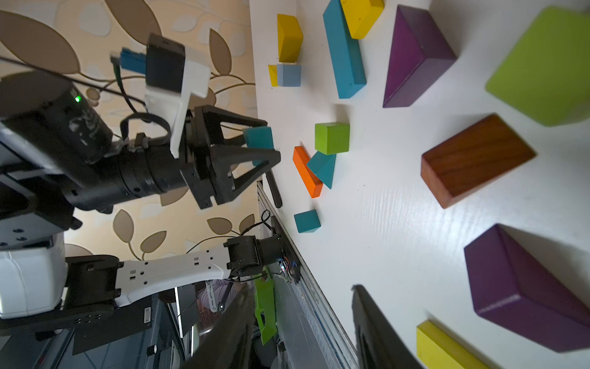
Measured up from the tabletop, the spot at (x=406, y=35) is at 1 inch.
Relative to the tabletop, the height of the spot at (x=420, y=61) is 1 inch.
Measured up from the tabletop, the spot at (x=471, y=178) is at 1 inch.
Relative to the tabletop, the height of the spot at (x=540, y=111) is 1 inch.
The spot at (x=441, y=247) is 0 inches above the tabletop.
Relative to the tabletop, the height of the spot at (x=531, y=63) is 1 inch.
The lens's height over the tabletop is 6 inches.
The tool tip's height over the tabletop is 5 inches.
